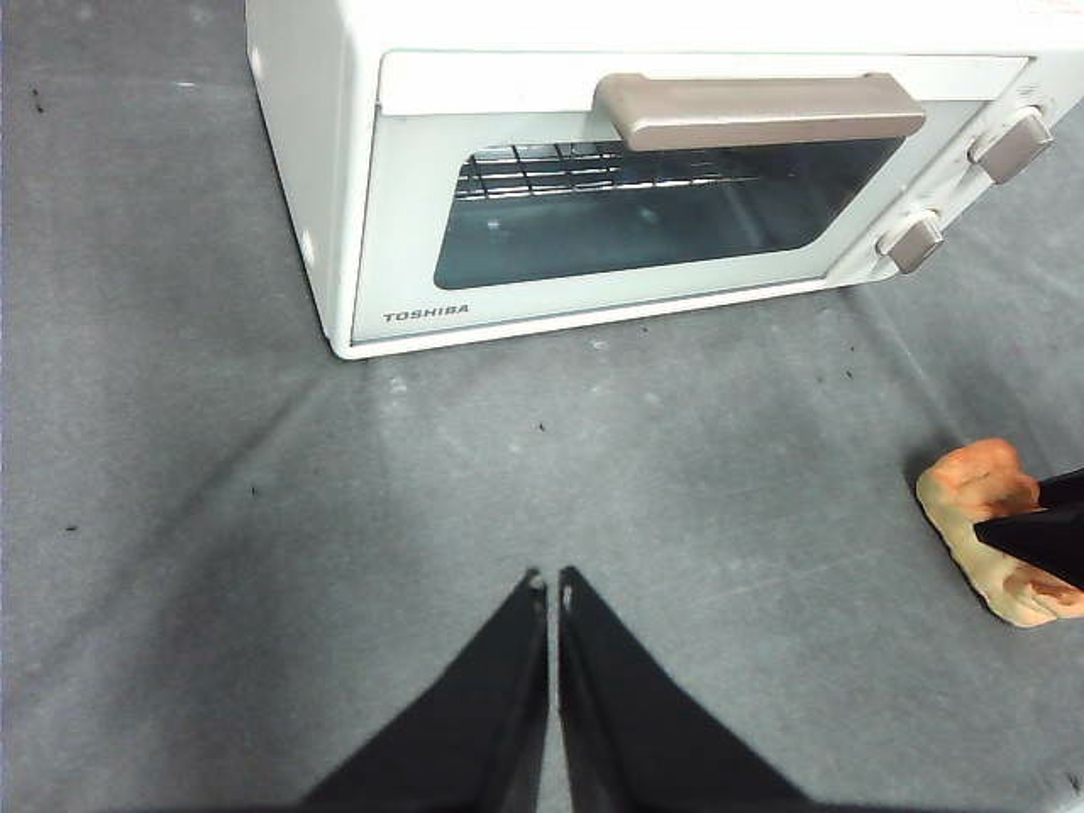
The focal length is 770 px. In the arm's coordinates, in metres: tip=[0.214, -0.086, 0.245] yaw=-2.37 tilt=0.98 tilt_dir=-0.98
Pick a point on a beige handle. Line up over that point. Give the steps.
Beige handle: pixel (661, 114)
Where the gripper would land: (419, 776)
Gap right in the image ≈ 0.044 m
Gap up in the image ≈ 0.175 m
Image right, in the arm's axes = (cos(yaw), sin(yaw)) = (cos(-2.37), sin(-2.37)) = (-0.717, -0.697)
Image up, in the arm's axes = (-sin(yaw), cos(yaw)) = (0.697, -0.717)
Move = gap right × image right + gap up × image up = 0.044 × (-0.717, -0.697) + 0.175 × (0.697, -0.717) = (0.090, -0.156) m
Goal = tip + move = (0.214, -0.086) + (0.090, -0.156) = (0.304, -0.242) m
Length of the move = √(0.090² + (-0.156)²) = 0.180 m
Lined up before the move (within 0.02 m)? 0.180 ≥ 0.02, so no
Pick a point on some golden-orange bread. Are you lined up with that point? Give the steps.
Golden-orange bread: pixel (976, 483)
Where the gripper would land: (419, 776)
Gap right in the image ≈ 0.290 m
Gap up in the image ≈ 0.152 m
Image right, in the arm's axes = (cos(yaw), sin(yaw)) = (cos(-2.37), sin(-2.37)) = (-0.717, -0.697)
Image up, in the arm's axes = (-sin(yaw), cos(yaw)) = (0.697, -0.717)
Move = gap right × image right + gap up × image up = 0.290 × (-0.717, -0.697) + 0.152 × (0.697, -0.717) = (-0.102, -0.311) m
Goal = tip + move = (0.214, -0.086) + (-0.102, -0.311) = (0.112, -0.397) m
Length of the move = √((-0.102)² + (-0.311)²) = 0.327 m
Lined up (within 0.02 m)? 0.327 ≥ 0.02, so no
